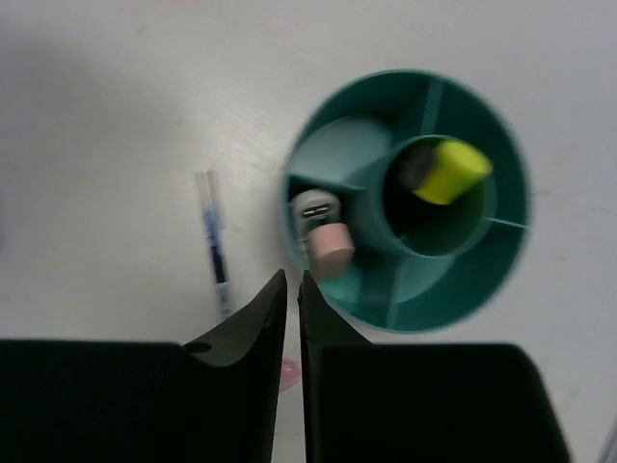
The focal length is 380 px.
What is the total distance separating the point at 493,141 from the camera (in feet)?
0.78

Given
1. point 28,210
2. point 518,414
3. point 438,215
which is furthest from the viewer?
point 28,210

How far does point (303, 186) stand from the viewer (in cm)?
22.0

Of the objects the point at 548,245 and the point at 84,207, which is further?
the point at 548,245

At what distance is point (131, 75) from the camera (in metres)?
0.27

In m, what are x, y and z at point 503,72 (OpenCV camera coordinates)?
(0.165, -0.139, 0.317)

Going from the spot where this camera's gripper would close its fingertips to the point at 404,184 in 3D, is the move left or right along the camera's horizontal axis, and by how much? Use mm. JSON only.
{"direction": "right", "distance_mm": 58}

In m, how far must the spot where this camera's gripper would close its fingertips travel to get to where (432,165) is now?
0.10

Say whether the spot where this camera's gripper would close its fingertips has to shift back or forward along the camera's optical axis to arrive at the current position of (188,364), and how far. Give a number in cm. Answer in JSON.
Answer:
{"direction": "back", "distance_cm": 10.9}

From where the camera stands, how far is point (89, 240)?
269 mm

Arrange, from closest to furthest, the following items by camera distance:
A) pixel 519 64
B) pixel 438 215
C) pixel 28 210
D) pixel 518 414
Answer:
pixel 518 414 → pixel 438 215 → pixel 28 210 → pixel 519 64

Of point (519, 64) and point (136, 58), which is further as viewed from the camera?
point (519, 64)

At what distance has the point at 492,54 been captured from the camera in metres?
0.32

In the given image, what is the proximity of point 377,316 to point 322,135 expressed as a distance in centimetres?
13.5

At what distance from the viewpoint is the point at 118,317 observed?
0.895 ft

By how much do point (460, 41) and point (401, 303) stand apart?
0.22 meters

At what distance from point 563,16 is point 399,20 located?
5.91 inches

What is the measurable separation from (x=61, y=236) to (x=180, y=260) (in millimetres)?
85

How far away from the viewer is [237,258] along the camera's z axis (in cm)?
28.5

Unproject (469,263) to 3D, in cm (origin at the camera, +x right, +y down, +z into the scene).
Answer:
(11.6, 1.9, 27.3)

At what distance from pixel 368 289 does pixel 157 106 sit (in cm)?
20.4

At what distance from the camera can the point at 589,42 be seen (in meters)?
0.33

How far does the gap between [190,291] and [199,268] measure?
0.02m

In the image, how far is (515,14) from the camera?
318 mm

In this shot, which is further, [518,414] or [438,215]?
[438,215]

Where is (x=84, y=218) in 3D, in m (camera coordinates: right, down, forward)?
(-0.161, -0.013, 0.269)

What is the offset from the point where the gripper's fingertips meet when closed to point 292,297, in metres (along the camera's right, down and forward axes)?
(-0.006, 0.030, 0.142)
